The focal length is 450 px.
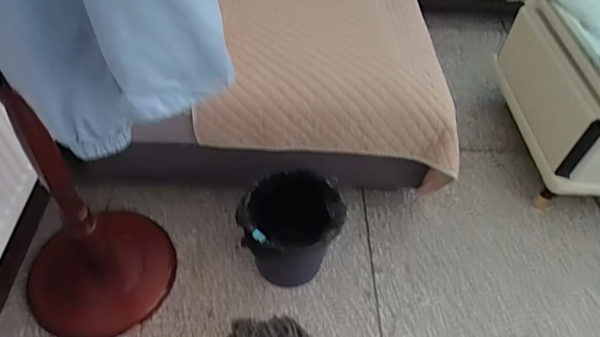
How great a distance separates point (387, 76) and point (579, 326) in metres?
0.88

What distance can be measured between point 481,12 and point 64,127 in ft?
6.46

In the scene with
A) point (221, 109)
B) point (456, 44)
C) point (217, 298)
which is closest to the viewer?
point (221, 109)

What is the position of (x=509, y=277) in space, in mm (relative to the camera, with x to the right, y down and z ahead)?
(625, 326, 1349)

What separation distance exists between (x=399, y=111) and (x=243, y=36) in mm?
467

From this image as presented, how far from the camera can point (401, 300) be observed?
128.6 cm

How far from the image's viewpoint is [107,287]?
1.22 metres

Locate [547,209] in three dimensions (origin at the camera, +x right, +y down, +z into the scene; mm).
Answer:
(807, 135, 1476)

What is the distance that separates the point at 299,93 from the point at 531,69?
790 mm

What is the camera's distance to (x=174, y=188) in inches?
57.10

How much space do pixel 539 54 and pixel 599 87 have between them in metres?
0.27

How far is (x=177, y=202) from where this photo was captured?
1.45 m

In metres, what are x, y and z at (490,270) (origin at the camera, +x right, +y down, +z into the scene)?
(0.572, 0.308, 1.359)

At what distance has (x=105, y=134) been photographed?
0.61 m

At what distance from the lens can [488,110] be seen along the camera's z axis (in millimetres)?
1707

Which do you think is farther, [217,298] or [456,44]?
[456,44]

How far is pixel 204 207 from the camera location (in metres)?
1.46

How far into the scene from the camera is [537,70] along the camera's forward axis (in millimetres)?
1395

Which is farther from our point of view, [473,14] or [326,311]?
[473,14]

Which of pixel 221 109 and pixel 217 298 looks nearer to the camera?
pixel 221 109

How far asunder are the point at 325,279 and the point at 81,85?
0.92 m

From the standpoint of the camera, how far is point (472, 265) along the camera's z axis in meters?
1.37

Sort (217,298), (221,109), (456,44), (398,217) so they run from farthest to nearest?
(456,44)
(398,217)
(217,298)
(221,109)
